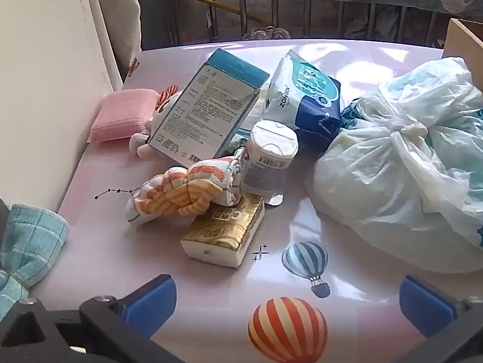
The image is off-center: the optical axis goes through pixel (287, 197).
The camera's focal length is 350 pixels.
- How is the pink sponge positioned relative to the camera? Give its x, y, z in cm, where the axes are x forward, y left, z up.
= 40.6, 21.5, 10.4
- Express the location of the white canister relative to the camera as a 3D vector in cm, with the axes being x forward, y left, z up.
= 29.6, 1.6, 2.9
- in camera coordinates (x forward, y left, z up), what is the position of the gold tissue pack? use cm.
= 27.9, 5.3, -3.3
